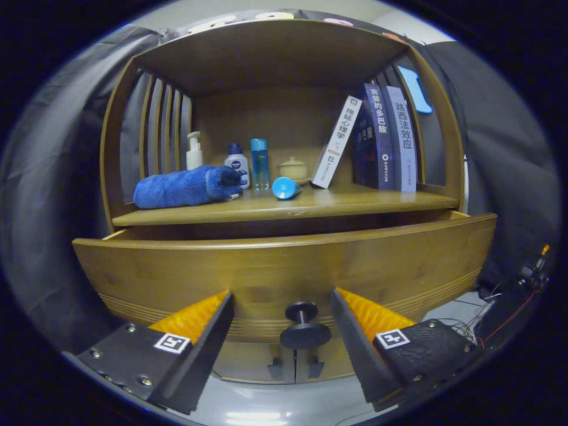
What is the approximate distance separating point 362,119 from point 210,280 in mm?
444

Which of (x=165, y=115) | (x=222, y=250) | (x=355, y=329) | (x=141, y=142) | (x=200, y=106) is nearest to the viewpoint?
(x=355, y=329)

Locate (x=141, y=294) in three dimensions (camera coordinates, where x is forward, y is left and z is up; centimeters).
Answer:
(13.9, 14.6, -9.3)

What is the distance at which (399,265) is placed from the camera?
140 millimetres

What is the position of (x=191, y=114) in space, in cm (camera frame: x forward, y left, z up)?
(47.0, 27.8, 34.9)

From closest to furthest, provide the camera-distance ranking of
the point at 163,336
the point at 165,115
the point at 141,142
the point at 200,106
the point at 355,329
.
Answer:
the point at 163,336 < the point at 355,329 < the point at 141,142 < the point at 165,115 < the point at 200,106

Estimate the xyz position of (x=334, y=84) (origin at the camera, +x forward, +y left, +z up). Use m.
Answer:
(0.458, -0.157, 0.462)

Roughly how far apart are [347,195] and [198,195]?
22.3 cm

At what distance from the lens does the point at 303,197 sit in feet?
0.94

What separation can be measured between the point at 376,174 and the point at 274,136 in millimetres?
318

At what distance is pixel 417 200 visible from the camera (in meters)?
0.23

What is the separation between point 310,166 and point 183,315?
0.52m

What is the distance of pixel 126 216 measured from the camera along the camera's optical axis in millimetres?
226

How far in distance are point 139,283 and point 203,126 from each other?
0.54 metres

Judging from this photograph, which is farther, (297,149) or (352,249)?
(297,149)

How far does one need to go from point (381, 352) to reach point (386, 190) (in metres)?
0.33

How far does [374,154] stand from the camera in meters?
0.34

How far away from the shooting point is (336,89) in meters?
0.48

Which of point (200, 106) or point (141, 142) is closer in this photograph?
point (141, 142)

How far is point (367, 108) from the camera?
32.2cm

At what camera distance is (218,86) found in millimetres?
426

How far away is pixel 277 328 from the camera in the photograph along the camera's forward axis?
145mm

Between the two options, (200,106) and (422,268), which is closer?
(422,268)
